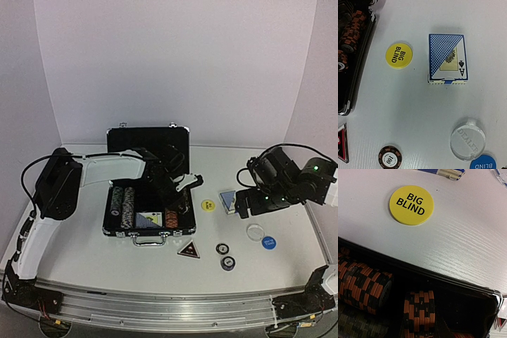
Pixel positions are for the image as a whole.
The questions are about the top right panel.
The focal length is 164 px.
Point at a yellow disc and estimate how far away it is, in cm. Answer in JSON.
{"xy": [399, 55], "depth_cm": 29.0}
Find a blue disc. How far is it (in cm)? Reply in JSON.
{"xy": [482, 168], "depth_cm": 25.9}
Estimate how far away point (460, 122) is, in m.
0.28
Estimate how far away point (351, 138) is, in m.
0.27
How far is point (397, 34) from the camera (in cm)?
30.3
